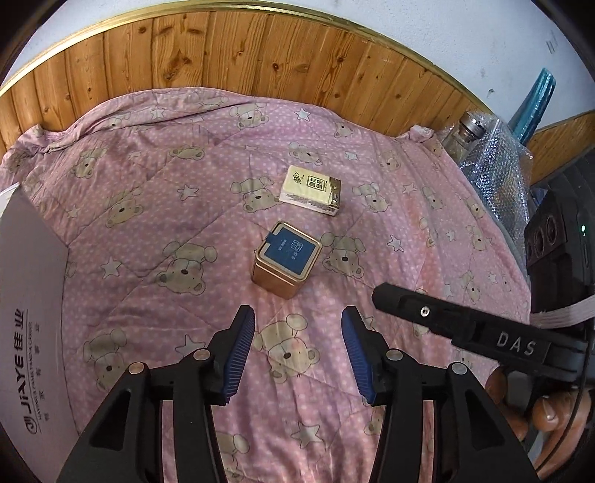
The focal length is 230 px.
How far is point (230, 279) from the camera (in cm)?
21.8
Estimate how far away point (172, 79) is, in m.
0.261
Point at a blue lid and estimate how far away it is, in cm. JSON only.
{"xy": [288, 249], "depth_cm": 19.6}
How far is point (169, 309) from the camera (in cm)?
18.6
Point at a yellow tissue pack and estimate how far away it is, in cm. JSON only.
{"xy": [306, 188], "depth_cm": 27.3}
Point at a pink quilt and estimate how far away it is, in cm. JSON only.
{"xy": [160, 188], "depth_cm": 24.7}
